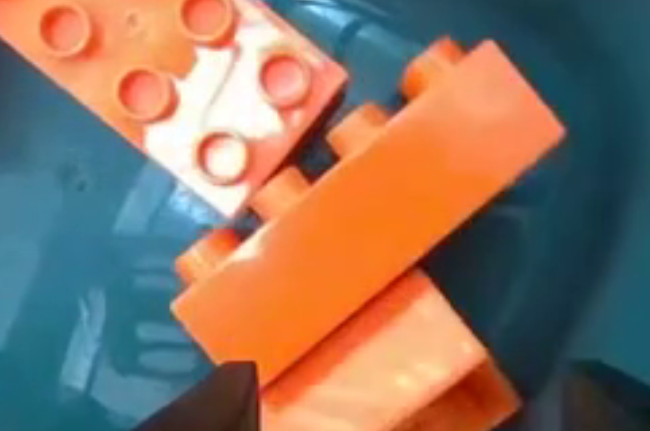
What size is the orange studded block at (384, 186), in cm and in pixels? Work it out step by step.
Actual span: about 6.4 cm
Endpoints: (198, 343), (516, 77)
Span in pixels = sqrt((516 - 198)^2 + (343 - 77)^2) = 415 px
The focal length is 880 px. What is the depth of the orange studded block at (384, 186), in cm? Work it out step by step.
Depth = focal length * actual span / span in pixels = 880 * 6.4 / 415 = 13.6 cm
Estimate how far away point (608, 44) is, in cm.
14.5
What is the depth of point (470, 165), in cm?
13.3
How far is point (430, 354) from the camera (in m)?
0.137
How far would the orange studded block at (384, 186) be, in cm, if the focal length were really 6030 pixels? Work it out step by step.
Depth = focal length * actual span / span in pixels = 6030 * 6.4 / 415 = 93.0 cm
